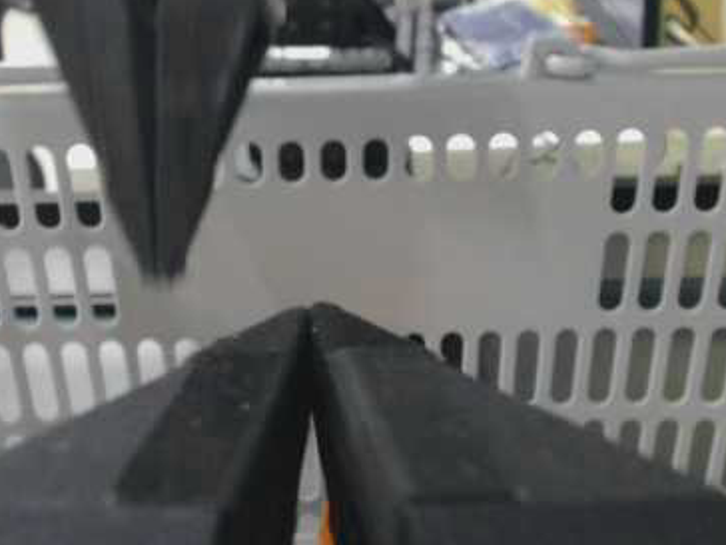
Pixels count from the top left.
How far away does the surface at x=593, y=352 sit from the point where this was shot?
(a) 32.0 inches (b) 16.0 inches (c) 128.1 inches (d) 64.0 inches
(b)
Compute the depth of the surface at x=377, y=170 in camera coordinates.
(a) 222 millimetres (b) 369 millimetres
(b)
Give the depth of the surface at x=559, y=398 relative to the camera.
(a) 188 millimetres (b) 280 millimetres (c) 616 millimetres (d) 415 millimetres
(d)
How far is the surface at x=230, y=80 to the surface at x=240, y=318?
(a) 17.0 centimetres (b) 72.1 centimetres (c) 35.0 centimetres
(a)
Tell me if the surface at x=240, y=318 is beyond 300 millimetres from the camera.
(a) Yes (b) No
(a)
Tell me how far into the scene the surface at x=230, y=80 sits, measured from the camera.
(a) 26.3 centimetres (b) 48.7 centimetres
(a)
